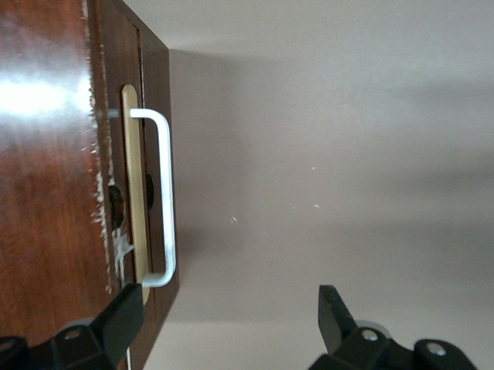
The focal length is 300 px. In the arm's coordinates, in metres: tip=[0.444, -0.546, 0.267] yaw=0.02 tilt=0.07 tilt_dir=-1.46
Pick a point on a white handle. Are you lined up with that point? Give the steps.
White handle: pixel (153, 280)
Going straight down, the gripper lands at: (241, 201)
Error right in the image ≈ -0.083 m
Error up in the image ≈ -0.043 m
Image right, in the arm's axes = (cos(yaw), sin(yaw)) = (cos(0.02), sin(0.02)) = (1.000, 0.020)
Image up, in the arm's axes = (-sin(yaw), cos(yaw)) = (-0.020, 1.000)
Move = error right × image right + error up × image up = -0.083 × (1.000, 0.020) + (-0.043) × (-0.020, 1.000) = (-0.082, -0.045) m
Target = tip + move = (0.444, -0.546) + (-0.082, -0.045) = (0.362, -0.591) m
Length of the move = √((-0.082)² + (-0.045)²) = 0.094 m
Lined up (within 0.02 m)? 0.094 ≥ 0.02, so no
